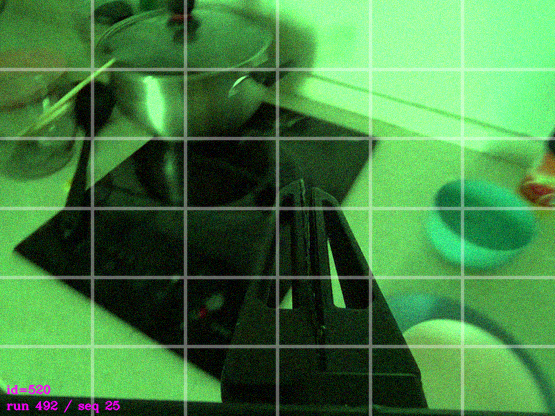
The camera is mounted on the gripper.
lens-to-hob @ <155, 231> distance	45.6 centimeters
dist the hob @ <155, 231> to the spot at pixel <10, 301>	16.7 centimeters
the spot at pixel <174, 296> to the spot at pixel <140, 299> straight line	3.6 centimeters
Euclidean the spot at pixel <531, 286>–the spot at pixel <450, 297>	10.0 centimeters
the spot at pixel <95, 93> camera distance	57.9 centimeters
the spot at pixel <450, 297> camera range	41.1 centimeters
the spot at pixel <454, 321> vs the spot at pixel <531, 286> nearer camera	The spot at pixel <454, 321>
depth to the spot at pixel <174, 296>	39.5 centimeters
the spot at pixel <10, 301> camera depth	38.3 centimeters
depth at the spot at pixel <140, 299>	39.0 centimeters
